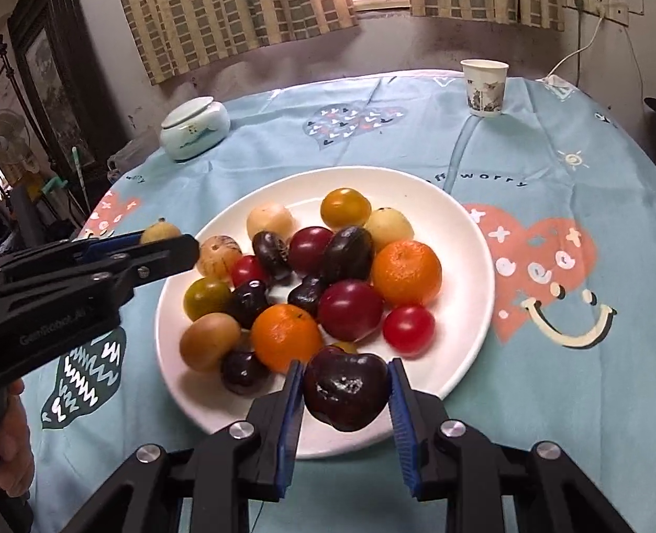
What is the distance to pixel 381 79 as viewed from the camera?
0.561 metres

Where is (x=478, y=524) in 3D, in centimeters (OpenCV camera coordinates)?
(2.7, 4.7, 3.9)

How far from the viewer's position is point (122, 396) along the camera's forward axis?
0.225 meters

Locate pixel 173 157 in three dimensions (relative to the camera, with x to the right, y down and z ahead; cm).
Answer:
(-29.2, -20.7, 53.1)

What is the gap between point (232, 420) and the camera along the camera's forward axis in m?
0.175

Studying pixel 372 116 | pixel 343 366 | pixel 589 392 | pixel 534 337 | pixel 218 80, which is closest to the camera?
pixel 343 366

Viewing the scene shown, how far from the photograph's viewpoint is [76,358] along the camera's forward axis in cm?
27.6

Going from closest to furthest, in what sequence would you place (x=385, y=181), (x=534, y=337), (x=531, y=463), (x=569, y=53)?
1. (x=531, y=463)
2. (x=534, y=337)
3. (x=385, y=181)
4. (x=569, y=53)

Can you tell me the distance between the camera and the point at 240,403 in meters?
0.192

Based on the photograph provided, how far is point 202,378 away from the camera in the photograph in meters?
0.203

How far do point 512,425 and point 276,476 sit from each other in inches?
6.10

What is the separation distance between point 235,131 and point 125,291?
0.538 metres

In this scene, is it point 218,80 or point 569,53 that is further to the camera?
point 218,80

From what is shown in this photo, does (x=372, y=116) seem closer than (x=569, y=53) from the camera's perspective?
Yes

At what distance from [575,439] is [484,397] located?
2.70 inches

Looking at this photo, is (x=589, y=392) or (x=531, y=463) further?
(x=589, y=392)

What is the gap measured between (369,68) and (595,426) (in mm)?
1167

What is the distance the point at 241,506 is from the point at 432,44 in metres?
1.180

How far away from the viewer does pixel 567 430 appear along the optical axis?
13.3cm

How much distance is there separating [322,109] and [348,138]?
0.142m

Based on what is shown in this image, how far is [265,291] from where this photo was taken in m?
0.224

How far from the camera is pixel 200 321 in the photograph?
0.645ft

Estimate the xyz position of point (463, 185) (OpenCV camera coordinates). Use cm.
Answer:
(13.6, -8.5, 30.1)
